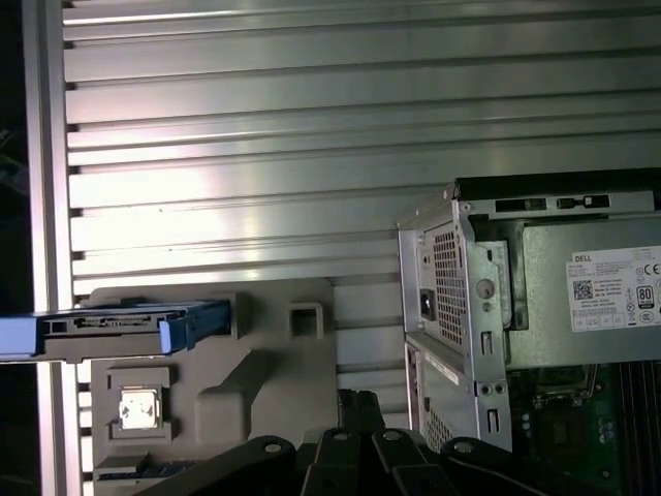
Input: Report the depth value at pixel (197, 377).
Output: Around 360 millimetres.
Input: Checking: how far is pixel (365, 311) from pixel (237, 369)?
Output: Around 132 millimetres.
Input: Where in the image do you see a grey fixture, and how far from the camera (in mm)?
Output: (270, 374), 363 millimetres
